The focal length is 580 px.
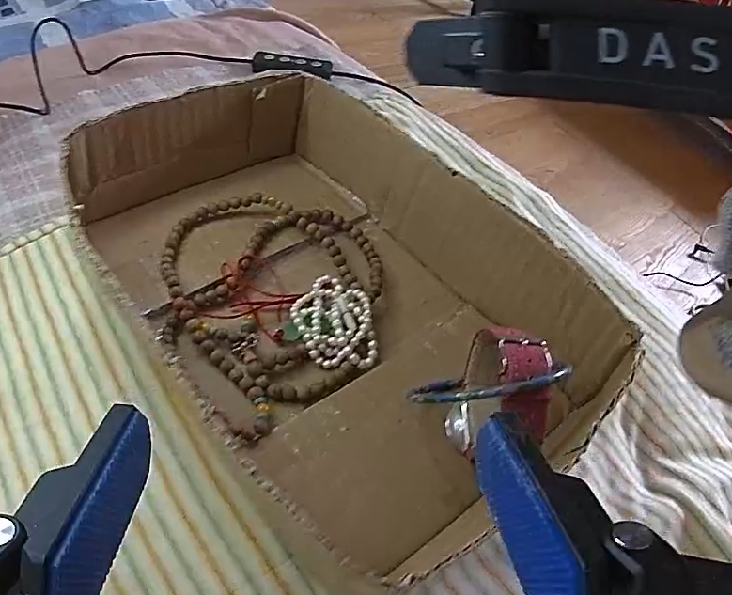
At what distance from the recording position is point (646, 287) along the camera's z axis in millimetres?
366

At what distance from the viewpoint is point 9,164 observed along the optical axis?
1.092ft

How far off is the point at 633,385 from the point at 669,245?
84.0cm

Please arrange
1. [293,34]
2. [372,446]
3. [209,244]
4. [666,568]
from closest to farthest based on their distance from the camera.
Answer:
1. [666,568]
2. [372,446]
3. [209,244]
4. [293,34]

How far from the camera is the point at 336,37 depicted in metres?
1.36

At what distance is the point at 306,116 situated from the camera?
0.35m

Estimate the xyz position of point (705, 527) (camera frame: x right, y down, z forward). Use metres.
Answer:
(0.173, 0.116, 0.239)

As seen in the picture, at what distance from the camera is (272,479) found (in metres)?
0.22

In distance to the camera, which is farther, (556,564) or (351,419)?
(351,419)

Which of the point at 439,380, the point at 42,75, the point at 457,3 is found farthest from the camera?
the point at 457,3

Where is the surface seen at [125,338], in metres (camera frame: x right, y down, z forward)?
(-0.114, 0.021, 0.260)

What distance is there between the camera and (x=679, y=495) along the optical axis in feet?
0.83

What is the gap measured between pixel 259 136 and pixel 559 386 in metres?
0.23

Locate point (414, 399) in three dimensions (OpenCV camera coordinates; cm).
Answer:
(2.3, 4.6, 26.1)

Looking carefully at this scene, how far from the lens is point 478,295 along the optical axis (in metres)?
0.31

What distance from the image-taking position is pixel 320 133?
35.3 centimetres

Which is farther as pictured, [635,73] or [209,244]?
[209,244]

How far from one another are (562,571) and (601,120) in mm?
1433

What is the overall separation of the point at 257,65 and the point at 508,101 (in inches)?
37.05

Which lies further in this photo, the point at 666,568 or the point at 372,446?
the point at 372,446

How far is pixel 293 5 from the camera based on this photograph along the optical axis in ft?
4.86

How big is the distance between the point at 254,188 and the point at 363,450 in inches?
7.10

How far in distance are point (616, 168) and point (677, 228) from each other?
0.19 meters
